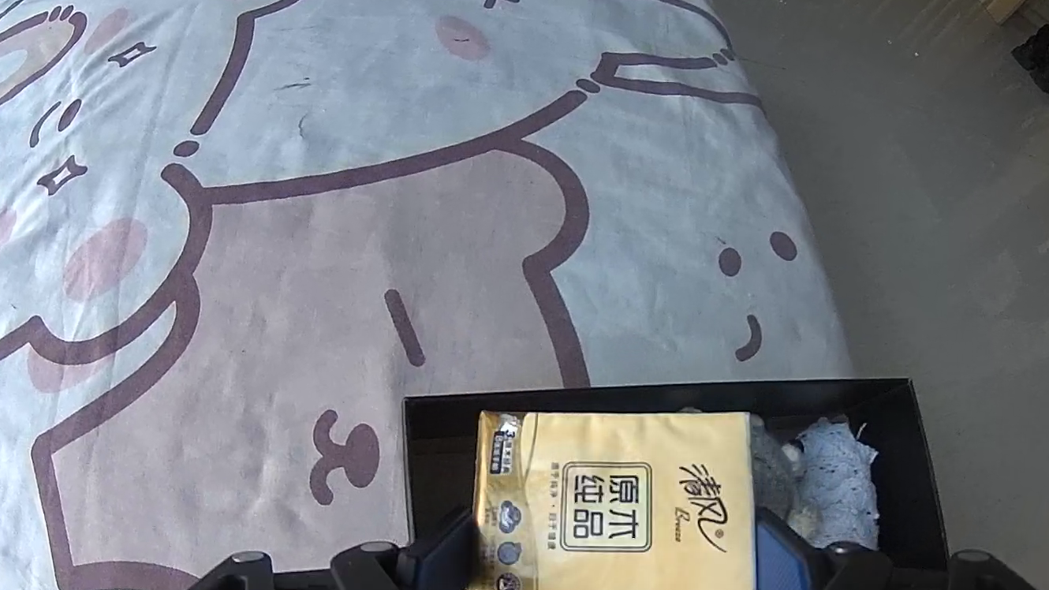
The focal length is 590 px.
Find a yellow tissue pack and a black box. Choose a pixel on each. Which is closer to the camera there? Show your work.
Yellow tissue pack: pixel (602, 513), depth ~ 13.9 cm
Black box: pixel (439, 427), depth ~ 17.9 cm
Depths: 13.9 < 17.9
Closer: yellow tissue pack
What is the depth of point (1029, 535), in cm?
56.9
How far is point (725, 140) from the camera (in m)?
0.343
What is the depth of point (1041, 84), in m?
1.217
